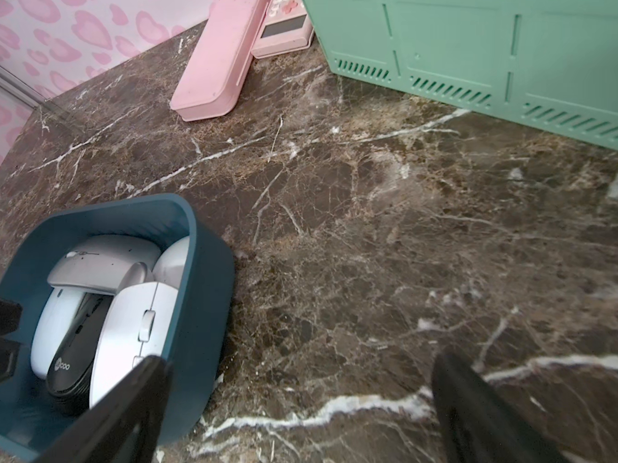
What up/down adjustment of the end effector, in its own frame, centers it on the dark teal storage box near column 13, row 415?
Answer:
down by 6.5 inches
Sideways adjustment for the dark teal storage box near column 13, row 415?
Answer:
left by 8.9 inches
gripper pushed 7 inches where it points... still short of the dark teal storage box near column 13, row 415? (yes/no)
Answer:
no
